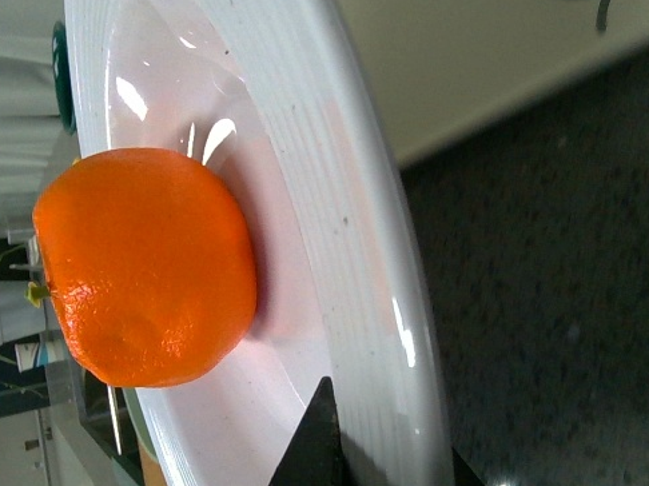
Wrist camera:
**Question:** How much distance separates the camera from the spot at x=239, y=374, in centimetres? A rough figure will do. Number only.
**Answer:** 18

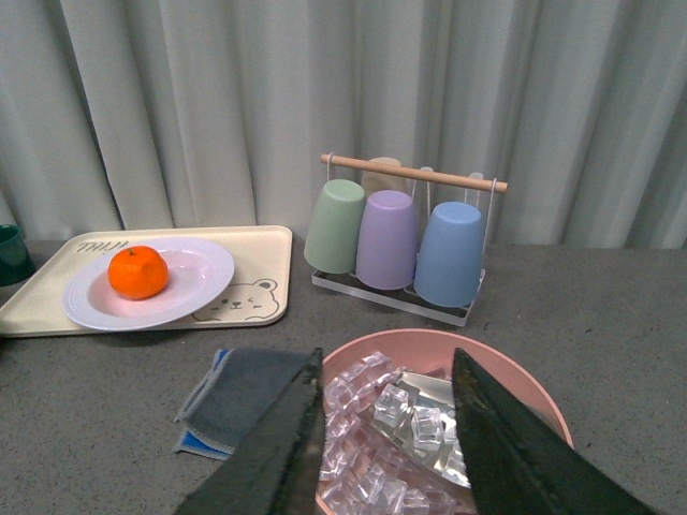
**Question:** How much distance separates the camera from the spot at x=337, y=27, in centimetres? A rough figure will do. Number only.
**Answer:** 59

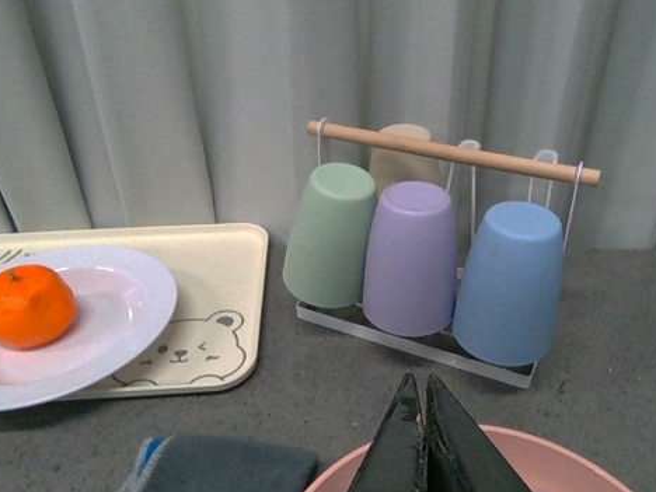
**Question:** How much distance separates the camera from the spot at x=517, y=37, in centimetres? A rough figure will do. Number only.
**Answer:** 57

